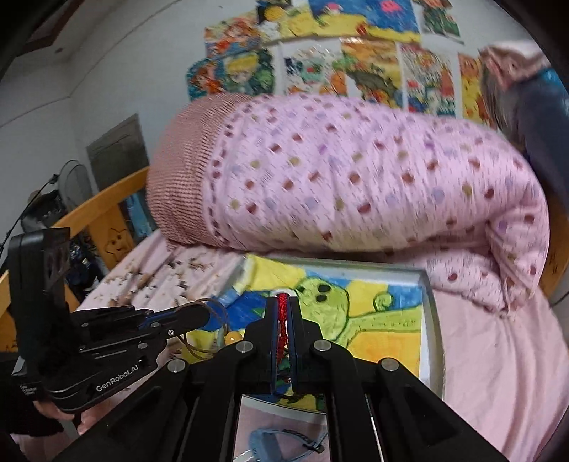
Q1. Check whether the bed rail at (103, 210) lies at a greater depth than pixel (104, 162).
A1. No.

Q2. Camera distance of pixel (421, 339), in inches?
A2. About 10.0 in.

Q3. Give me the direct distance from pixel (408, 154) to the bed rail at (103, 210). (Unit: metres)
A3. About 0.688 m.

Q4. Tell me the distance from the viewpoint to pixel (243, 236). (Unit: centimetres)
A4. About 42.3 cm.

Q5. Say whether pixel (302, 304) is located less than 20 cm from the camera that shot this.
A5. No.

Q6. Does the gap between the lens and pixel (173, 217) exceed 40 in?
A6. No.

